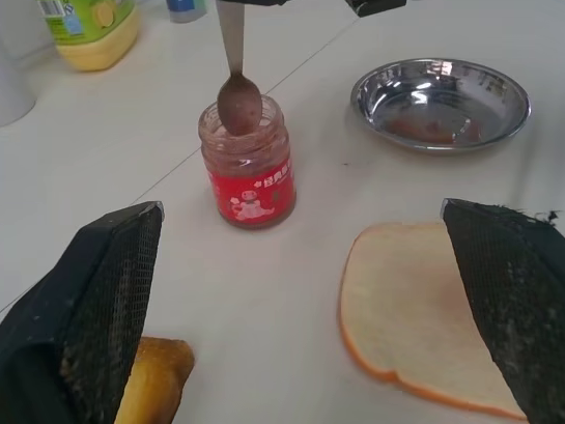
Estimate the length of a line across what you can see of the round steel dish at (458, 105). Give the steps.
Real size ≈ 13.4 cm
Edges: (355, 105), (529, 105)
Size in the image = 529 - 355 = 174 px
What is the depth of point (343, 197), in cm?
29.6
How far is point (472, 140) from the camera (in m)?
0.322
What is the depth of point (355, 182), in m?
0.306
